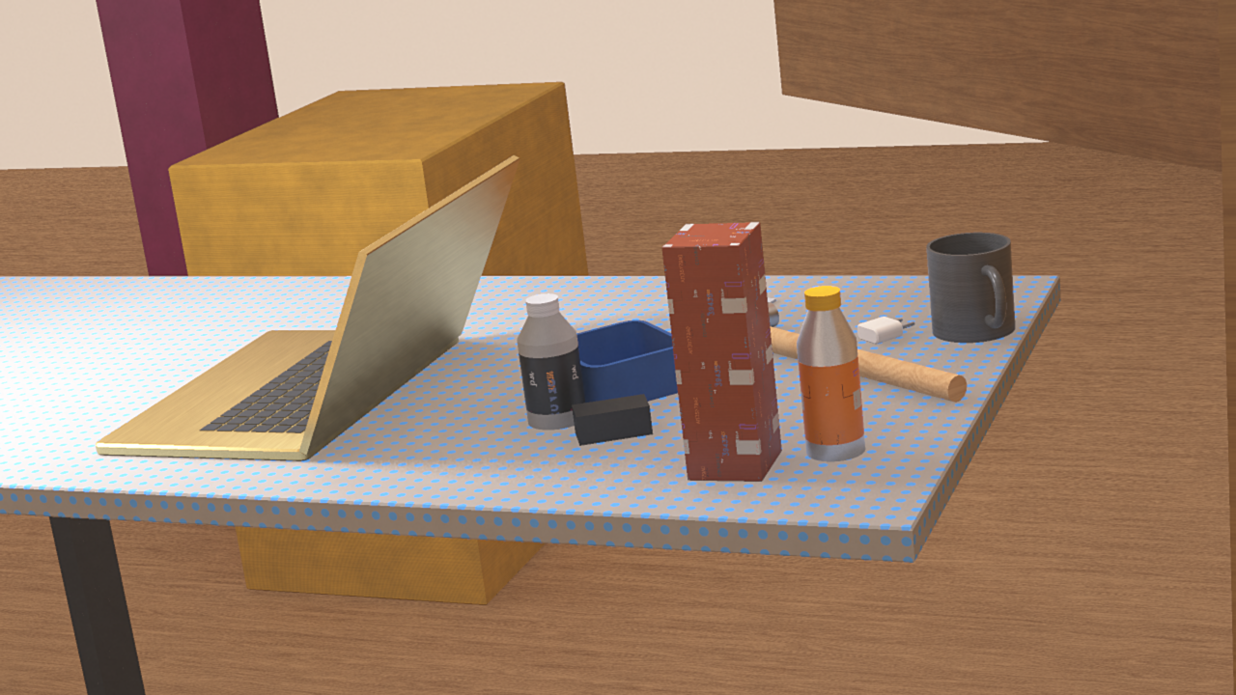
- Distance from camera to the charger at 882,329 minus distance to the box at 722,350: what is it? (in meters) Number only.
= 0.33
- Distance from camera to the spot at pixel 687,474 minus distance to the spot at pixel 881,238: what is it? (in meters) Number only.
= -3.69
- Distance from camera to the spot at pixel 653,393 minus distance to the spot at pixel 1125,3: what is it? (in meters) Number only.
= -3.89
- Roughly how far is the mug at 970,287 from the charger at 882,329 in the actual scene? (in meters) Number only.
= 0.10
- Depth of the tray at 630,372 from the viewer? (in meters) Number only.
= 1.89
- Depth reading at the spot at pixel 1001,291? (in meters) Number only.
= 1.91
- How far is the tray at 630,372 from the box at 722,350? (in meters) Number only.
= 0.25
